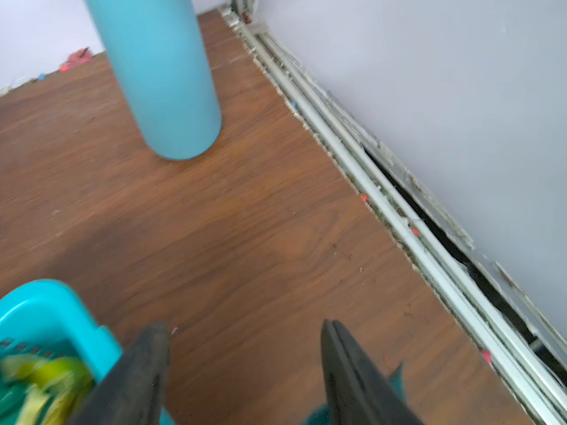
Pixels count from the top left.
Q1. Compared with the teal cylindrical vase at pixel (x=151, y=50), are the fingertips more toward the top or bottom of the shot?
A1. Bottom

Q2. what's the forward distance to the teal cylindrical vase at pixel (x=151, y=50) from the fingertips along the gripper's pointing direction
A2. Approximately 20.6 centimeters

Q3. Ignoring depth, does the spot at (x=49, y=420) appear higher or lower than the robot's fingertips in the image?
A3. Lower

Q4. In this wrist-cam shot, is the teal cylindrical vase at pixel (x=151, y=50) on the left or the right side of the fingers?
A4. Left

